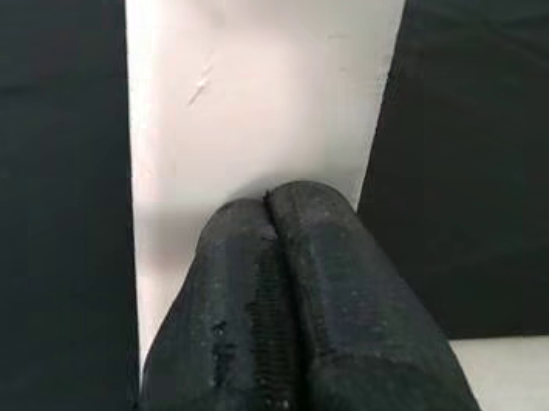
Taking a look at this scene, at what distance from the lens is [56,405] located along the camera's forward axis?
0.18 m

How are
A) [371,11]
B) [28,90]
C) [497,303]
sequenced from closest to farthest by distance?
1. [371,11]
2. [497,303]
3. [28,90]

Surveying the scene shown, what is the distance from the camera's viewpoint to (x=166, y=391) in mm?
62

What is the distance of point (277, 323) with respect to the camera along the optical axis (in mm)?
66

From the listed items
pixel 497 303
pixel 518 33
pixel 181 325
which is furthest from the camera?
pixel 518 33

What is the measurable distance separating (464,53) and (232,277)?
1.193 feet

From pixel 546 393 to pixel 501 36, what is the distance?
32.3 cm

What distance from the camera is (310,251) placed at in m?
0.07

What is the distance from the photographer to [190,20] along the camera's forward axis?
0.08m

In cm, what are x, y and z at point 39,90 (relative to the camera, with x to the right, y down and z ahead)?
(-11.8, -5.8, 31.0)

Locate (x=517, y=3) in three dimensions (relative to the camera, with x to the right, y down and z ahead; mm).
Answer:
(180, -150, 475)

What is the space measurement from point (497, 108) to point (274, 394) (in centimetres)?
31.6

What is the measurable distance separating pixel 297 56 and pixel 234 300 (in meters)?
0.04

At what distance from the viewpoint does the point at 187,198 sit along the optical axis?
9.7cm

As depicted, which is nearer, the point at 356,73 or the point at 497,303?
the point at 356,73

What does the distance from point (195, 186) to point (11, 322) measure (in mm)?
129

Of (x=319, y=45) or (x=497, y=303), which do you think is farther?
(x=497, y=303)

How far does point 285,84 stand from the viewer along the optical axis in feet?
0.29

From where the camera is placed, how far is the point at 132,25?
0.291ft

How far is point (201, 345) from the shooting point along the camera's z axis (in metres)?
0.06

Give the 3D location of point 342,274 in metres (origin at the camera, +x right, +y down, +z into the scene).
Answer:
(0.007, 0.007, 0.070)

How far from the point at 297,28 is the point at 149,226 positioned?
39 millimetres
